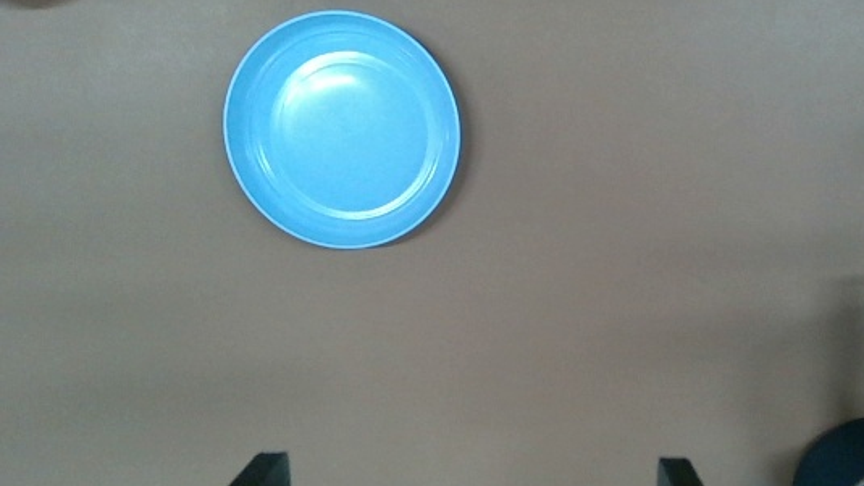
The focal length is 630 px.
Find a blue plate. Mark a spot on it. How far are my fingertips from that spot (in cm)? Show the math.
Where the fingertips would meet: pixel (479, 472), depth ≈ 16.4 cm
Blue plate: pixel (339, 117), depth ≈ 54.4 cm
Forward = object depth - fingertip depth = 54.4 - 16.4 = 38.0 cm
Right of the fingertips ≈ -14.7 cm
Down from the fingertips ≈ -17.1 cm
Straight-line distance = √(forward² + right² + down²) = √(38.0² + (-14.7)² + (-17.1)²) = 44.2 cm
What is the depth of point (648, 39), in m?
0.540
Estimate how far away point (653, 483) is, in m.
0.628
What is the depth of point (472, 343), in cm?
59.3
